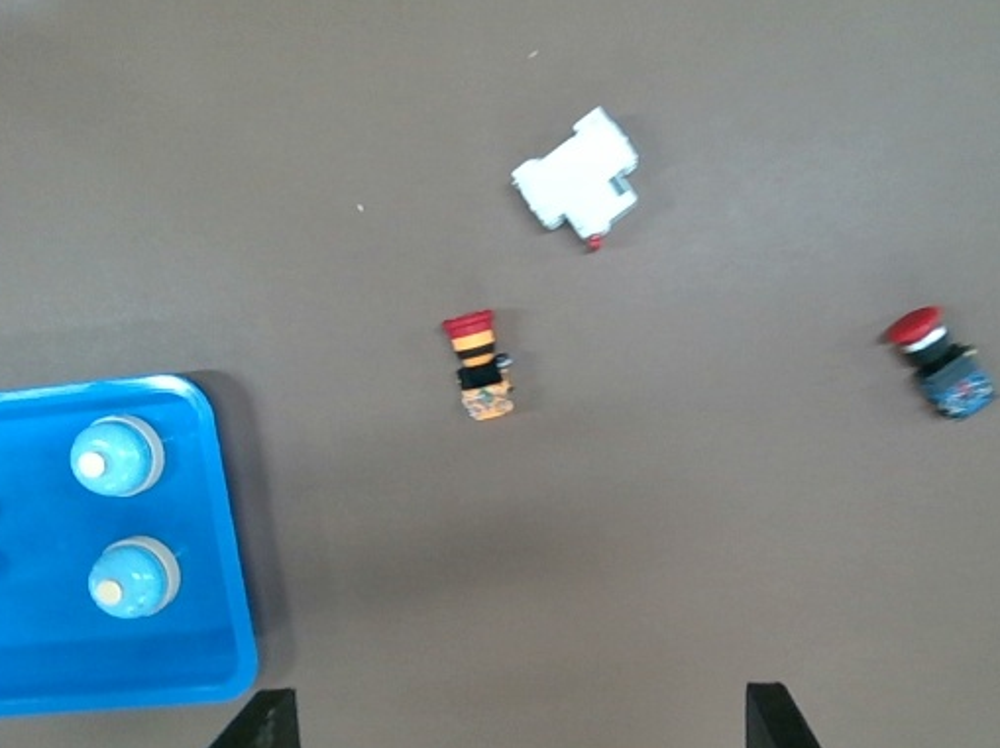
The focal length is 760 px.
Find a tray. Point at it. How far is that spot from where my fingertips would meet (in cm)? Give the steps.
Where the fingertips would meet: pixel (522, 699), depth: about 16.4 cm
Tray: pixel (28, 646), depth: about 63.8 cm
Forward = object depth - fingertip depth = 63.8 - 16.4 = 47.4 cm
Right of the fingertips: about -45.0 cm
Down from the fingertips: about 13.0 cm
Total distance = sqrt(forward^2 + right^2 + down^2) = sqrt(47.4^2 + (-45.0)^2 + 13.0^2) = 66.6 cm
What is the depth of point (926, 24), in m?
0.514
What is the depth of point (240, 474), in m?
0.602
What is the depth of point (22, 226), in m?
0.582
